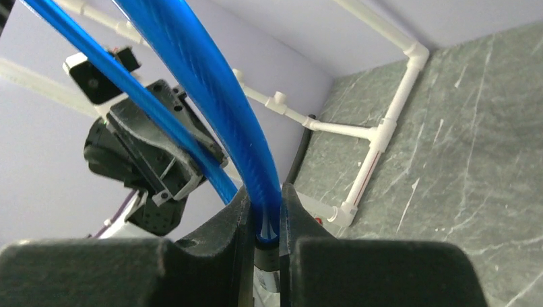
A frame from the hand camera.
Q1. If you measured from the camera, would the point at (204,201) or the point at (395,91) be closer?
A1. point at (395,91)

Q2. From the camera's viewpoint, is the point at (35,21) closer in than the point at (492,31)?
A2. No

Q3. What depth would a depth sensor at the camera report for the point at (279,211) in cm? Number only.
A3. 11.1

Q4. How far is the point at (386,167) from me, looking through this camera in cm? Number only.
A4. 57.6

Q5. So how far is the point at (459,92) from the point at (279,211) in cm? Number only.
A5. 51.3

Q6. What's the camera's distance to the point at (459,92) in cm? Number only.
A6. 49.0

